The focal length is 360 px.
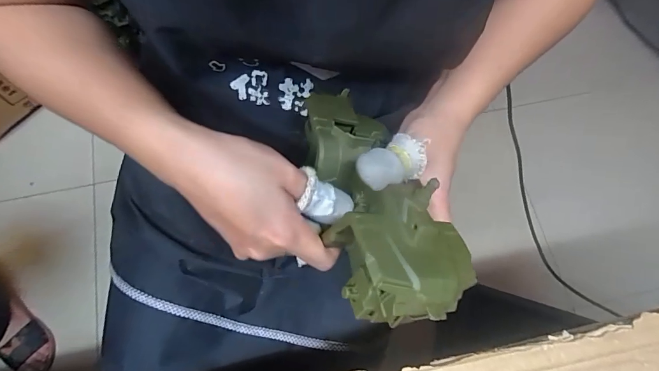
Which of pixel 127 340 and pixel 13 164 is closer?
pixel 127 340

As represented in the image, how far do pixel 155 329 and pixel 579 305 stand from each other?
42.10 inches

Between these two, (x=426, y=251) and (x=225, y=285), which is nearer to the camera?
(x=426, y=251)

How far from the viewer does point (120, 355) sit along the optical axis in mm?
345

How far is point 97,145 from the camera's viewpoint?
101.9 centimetres

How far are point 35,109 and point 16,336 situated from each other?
2.053ft

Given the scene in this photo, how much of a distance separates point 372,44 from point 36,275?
117.5 centimetres

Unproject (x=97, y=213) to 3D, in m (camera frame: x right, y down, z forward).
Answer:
(-0.639, 0.078, 0.979)

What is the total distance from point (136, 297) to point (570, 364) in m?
0.360

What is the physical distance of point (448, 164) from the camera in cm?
25.4

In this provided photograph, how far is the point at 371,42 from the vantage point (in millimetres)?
232

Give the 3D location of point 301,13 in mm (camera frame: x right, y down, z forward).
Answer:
(-17, -104, 215)

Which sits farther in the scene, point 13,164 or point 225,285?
point 13,164

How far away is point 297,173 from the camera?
0.219 metres

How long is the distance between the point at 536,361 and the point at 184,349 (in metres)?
0.298

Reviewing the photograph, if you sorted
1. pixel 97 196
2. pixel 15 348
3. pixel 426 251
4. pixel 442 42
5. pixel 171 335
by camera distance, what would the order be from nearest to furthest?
pixel 426 251 → pixel 442 42 → pixel 171 335 → pixel 15 348 → pixel 97 196

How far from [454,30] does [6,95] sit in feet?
3.716

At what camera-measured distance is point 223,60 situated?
28.6 centimetres

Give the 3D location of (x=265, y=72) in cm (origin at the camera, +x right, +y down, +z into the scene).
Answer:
(-5.4, -9.6, 30.0)

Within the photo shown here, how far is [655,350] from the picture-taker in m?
0.229

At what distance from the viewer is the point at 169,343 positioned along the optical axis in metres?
0.337

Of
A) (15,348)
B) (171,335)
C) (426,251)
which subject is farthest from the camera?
(15,348)

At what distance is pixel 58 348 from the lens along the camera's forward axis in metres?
0.860
